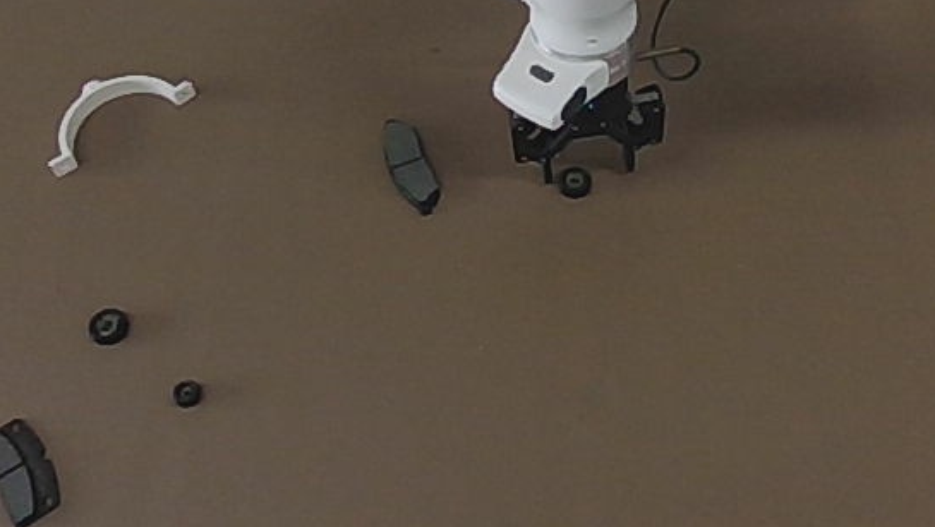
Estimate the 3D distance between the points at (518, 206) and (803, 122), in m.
0.306
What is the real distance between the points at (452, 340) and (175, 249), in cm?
27.6
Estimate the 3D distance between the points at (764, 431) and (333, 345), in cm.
37.8
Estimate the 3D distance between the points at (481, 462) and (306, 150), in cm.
36.1
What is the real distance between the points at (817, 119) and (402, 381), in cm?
48.9
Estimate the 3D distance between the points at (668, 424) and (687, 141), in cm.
29.5
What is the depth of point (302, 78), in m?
1.102
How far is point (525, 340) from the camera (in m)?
0.933
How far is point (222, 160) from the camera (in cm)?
103.7
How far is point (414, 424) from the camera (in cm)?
88.6
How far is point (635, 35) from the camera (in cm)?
84.5
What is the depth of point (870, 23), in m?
1.158
